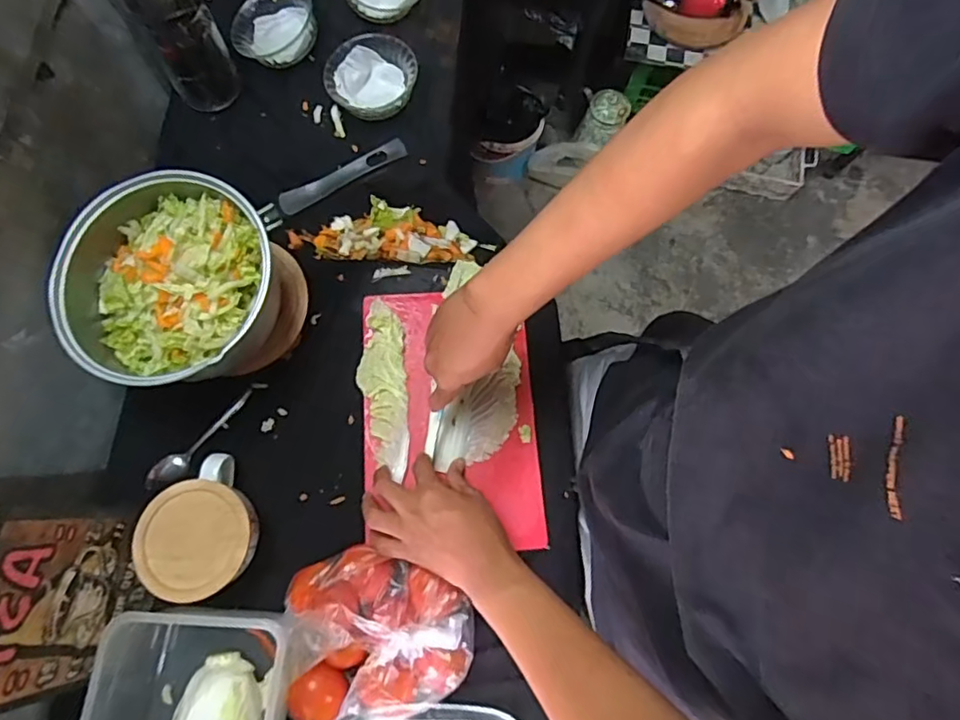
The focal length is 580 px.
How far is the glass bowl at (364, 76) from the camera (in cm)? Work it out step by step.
Edge pixels: (323, 75), (418, 75)
Real span ≈ 11.6 cm
Span in the image = 418 - 323 = 95 px
Distance = focal length · real span / span in the image = 580 · 11.6 / 95 = 70.8 cm
